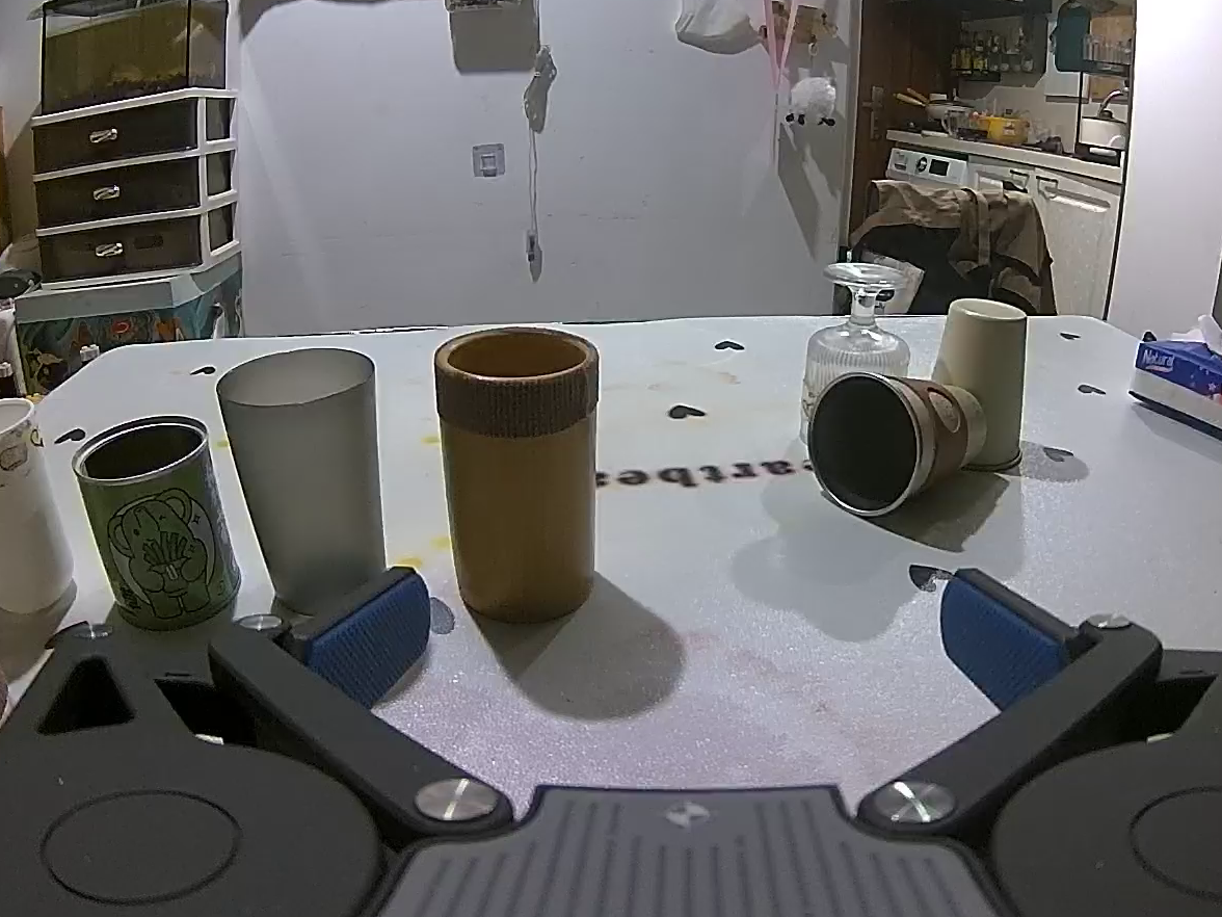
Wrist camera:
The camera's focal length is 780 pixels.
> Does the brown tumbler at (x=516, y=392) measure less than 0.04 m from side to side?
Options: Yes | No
No
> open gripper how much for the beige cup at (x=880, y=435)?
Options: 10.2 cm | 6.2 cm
10.2 cm
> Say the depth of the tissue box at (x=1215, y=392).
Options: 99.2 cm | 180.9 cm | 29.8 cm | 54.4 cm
54.4 cm
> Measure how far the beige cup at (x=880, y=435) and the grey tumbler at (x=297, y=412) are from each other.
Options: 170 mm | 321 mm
321 mm
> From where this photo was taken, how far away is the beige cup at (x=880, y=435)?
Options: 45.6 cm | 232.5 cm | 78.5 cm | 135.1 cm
45.6 cm
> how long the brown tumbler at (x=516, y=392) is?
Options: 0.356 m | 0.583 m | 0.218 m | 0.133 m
0.133 m
